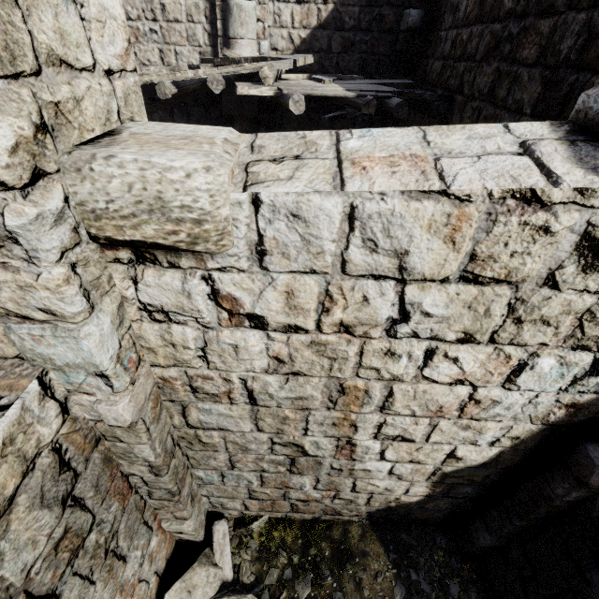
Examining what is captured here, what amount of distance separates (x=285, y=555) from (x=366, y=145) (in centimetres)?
526

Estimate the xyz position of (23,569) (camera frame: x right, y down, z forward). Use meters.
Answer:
(-1.54, 1.51, 1.67)

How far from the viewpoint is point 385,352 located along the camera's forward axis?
2.09 meters

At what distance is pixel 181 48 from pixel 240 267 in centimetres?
998

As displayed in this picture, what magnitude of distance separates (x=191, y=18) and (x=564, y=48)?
880 cm

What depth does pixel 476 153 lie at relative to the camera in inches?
59.6

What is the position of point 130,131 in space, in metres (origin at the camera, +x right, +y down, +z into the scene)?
(-0.91, -0.91, 1.62)

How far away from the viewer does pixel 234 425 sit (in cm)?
282

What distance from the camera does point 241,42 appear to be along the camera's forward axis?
7.75 m

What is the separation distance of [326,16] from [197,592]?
39.2ft

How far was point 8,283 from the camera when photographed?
1368 millimetres

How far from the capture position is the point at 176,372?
2.32m

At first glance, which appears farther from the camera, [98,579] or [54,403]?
[98,579]

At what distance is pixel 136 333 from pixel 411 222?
1.88 m

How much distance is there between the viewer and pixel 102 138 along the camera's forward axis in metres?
1.48

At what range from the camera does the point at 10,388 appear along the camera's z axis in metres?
1.61

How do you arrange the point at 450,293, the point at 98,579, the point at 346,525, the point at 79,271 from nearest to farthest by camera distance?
the point at 79,271
the point at 450,293
the point at 98,579
the point at 346,525

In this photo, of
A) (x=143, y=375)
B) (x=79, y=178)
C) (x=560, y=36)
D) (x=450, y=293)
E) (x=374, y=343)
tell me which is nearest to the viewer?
(x=79, y=178)

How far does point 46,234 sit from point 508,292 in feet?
7.62

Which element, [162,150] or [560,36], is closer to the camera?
[162,150]

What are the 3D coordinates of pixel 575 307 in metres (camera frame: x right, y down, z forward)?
(1.63, 0.05, 1.77)

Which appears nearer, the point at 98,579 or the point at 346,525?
the point at 98,579

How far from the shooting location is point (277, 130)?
955 centimetres
